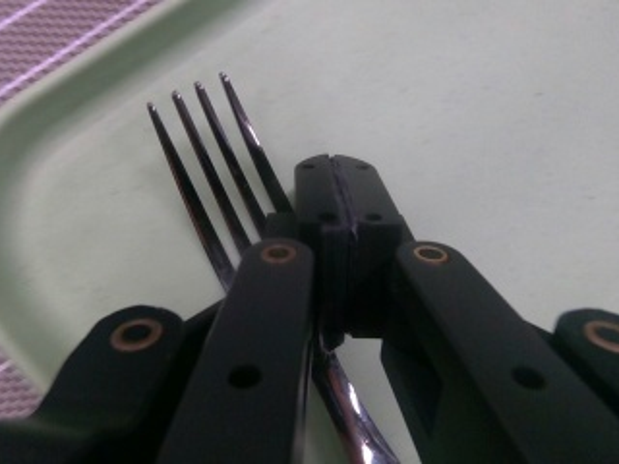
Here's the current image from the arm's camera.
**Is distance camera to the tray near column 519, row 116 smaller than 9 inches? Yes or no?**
Yes

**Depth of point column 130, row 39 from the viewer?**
Point column 130, row 39 sits about 3.6 inches away.

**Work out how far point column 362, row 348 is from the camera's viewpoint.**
Somewhere near 4.2 inches.

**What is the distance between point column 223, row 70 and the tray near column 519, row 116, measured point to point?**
I'd say 3.3 inches.

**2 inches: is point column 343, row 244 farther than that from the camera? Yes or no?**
Yes

